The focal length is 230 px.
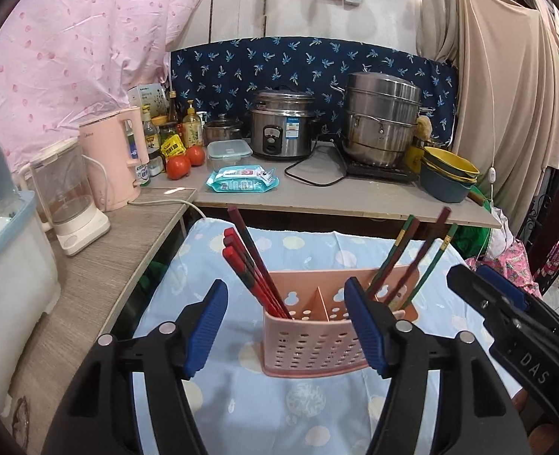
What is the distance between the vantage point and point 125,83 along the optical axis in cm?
65.1

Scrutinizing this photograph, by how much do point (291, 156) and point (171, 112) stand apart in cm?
58.2

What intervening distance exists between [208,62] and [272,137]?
568 millimetres

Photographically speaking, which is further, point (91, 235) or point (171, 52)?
point (171, 52)

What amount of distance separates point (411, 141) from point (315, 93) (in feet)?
1.61

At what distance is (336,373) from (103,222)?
53.3 cm

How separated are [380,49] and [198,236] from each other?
1074 mm

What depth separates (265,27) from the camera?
81.0cm

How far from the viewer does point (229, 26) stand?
807mm

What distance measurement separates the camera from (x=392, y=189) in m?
0.70

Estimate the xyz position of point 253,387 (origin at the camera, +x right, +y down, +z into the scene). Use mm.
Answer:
(-35, 208, 245)

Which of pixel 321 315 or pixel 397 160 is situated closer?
pixel 321 315

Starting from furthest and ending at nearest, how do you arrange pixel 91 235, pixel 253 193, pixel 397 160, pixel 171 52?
pixel 171 52 → pixel 397 160 → pixel 253 193 → pixel 91 235

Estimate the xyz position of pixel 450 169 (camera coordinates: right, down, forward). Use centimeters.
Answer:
(55.5, -18.5, 57.8)

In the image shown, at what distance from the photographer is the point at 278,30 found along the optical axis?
0.82 m

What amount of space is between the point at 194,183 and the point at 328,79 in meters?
0.74

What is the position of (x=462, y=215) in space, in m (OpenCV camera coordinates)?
(0.617, -0.035, 0.595)

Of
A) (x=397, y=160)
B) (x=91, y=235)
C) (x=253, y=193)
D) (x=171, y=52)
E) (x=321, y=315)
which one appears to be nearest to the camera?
(x=321, y=315)

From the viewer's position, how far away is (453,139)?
0.83 m

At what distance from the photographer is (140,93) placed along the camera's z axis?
73.3 centimetres

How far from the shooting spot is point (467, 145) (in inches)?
31.80

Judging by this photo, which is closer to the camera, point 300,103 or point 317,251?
point 317,251

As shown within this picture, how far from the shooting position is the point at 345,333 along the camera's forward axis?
0.20 m
